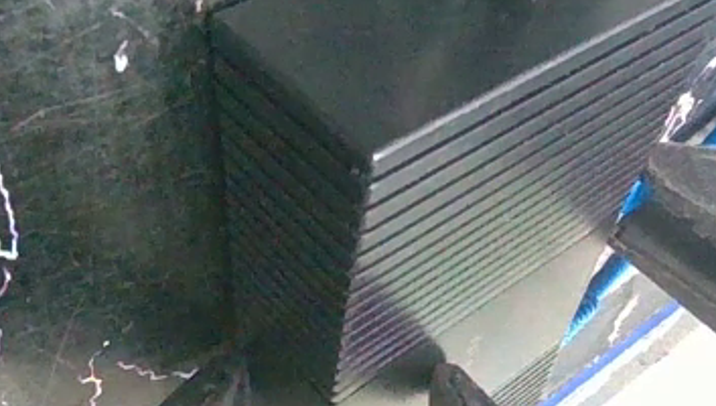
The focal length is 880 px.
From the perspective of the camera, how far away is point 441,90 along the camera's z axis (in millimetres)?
95

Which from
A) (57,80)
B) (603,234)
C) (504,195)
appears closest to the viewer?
(57,80)

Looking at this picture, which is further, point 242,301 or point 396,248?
point 242,301

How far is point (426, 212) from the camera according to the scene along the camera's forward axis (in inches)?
4.07

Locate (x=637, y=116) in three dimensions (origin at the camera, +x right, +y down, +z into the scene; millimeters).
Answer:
(39, -12, 125)

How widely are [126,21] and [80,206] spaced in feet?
0.079

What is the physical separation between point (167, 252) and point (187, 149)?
0.057 feet

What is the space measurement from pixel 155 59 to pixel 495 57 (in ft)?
0.123

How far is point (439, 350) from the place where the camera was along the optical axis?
0.135 metres

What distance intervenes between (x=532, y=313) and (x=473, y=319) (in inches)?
0.80

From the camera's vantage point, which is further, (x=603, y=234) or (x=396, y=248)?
(x=603, y=234)

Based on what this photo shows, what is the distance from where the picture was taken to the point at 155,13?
95 millimetres

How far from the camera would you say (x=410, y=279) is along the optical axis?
112 millimetres

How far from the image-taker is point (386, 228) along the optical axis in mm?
99

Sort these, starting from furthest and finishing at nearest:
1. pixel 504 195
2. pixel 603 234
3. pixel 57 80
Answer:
pixel 603 234
pixel 504 195
pixel 57 80

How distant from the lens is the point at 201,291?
0.132m

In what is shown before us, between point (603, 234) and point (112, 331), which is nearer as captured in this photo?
point (112, 331)

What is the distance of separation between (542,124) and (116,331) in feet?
0.214

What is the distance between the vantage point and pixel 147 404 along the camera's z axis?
5.57 inches

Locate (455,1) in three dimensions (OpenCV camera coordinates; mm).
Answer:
(11, -23, 104)

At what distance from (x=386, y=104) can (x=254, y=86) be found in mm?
15

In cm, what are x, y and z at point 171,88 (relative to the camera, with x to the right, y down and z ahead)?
(-2.2, -1.3, 10.2)

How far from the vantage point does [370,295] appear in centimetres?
10.7
